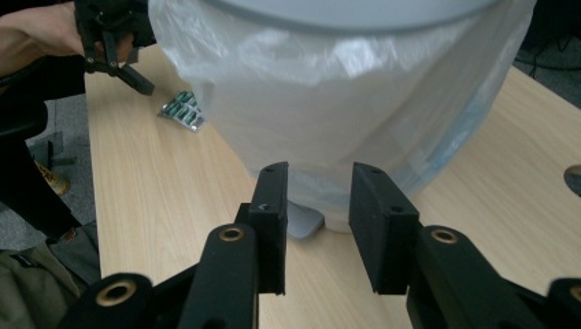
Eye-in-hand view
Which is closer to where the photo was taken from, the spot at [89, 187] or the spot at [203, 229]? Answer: The spot at [203, 229] sits closer.
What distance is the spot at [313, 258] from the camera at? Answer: The depth is 30.0cm.
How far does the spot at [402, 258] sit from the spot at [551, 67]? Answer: Best guess: 170.2cm.
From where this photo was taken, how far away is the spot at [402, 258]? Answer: Close to 7.6cm.
